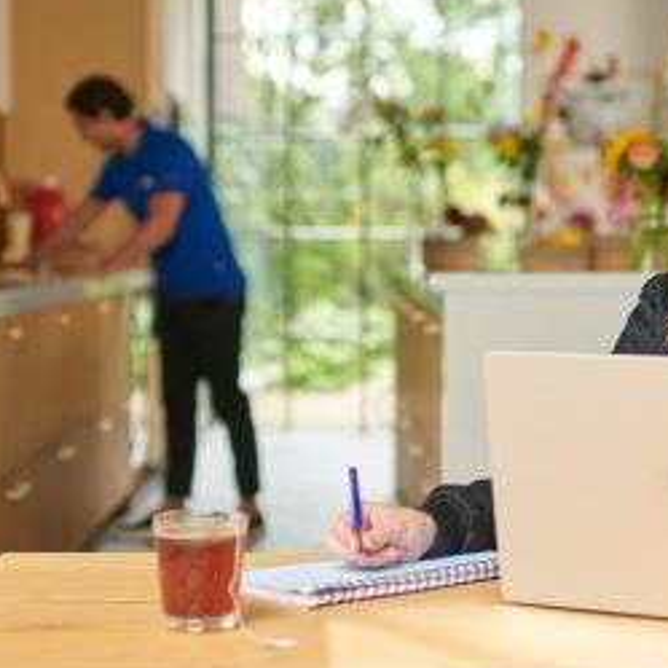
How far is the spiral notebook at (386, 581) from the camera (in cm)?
174.7
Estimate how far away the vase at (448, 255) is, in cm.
487.9
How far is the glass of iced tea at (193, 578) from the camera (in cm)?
158.6
